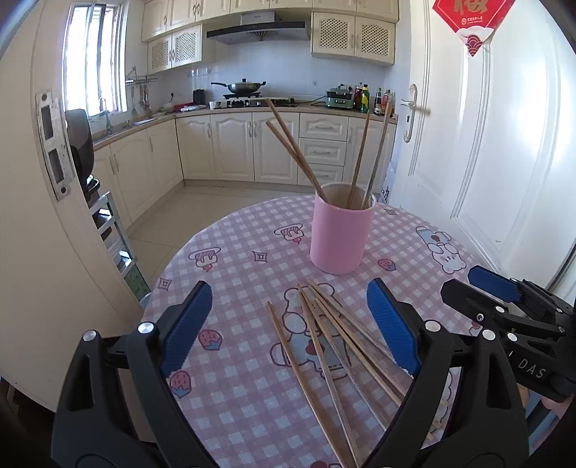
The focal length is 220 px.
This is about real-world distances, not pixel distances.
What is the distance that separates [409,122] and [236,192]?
5.313 ft

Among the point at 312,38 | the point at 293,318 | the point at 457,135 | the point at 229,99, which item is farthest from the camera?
the point at 229,99

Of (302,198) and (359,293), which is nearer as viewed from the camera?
(359,293)

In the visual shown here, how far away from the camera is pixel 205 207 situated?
5.874ft

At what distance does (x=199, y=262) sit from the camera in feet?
1.05

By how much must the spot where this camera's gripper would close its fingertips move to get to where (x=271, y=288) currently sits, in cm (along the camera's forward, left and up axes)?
(15.5, 2.4, -5.3)

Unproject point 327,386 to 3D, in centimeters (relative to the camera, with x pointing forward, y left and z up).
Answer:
(17.4, -3.7, -16.4)

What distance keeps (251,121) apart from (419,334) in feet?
6.33

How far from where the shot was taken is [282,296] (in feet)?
0.90

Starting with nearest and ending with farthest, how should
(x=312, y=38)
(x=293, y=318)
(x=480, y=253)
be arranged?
(x=293, y=318) < (x=480, y=253) < (x=312, y=38)

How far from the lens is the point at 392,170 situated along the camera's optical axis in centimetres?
125.7

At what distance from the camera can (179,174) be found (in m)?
2.04

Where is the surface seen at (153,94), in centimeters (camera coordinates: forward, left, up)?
(191.4, 159.4, 147.9)

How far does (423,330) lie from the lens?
0.217ft

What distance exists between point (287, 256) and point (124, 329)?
31.1cm

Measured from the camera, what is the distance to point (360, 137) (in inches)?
66.08

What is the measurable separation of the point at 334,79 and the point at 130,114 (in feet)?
7.07

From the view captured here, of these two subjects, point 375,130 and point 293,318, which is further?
point 375,130

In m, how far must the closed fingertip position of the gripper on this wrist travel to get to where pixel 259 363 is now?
0.13

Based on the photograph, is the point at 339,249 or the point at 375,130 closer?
the point at 339,249

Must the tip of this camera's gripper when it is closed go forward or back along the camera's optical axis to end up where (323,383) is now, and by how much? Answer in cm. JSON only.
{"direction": "forward", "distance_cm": 4.8}

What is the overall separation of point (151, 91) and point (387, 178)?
8.528ft

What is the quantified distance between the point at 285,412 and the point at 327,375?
0.188 ft

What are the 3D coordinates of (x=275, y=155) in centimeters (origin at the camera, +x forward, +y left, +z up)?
(189.3, 13.0, 58.0)

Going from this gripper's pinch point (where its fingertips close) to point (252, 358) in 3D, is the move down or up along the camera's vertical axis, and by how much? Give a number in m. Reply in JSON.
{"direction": "down", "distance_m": 0.110}

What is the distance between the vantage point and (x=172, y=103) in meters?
2.12

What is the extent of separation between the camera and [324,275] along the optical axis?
30.6 centimetres
